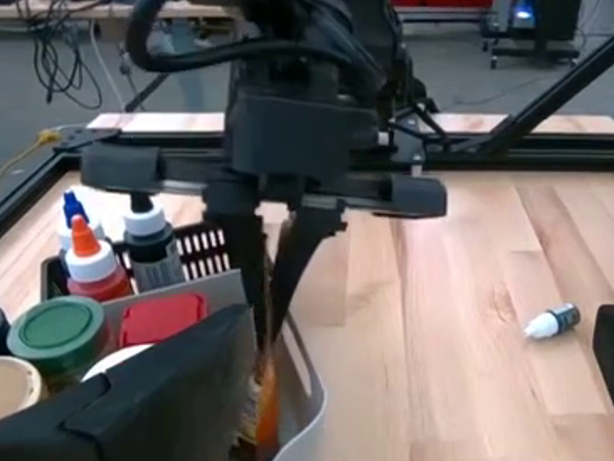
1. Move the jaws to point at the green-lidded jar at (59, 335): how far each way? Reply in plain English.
Needs 0.164 meters to the left and 0.076 meters down to point at the green-lidded jar at (59, 335).
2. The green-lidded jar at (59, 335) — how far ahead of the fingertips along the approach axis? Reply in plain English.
About 0.130 meters along the axis.
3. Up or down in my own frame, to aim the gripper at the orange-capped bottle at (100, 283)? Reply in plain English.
To aim directly at the orange-capped bottle at (100, 283), the end effector must shift, in its own frame, down.
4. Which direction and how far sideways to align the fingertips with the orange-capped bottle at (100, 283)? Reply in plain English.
Probably 0.186 meters to the left.
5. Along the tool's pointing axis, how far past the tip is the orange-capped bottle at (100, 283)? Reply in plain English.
About 0.212 meters, forward only.
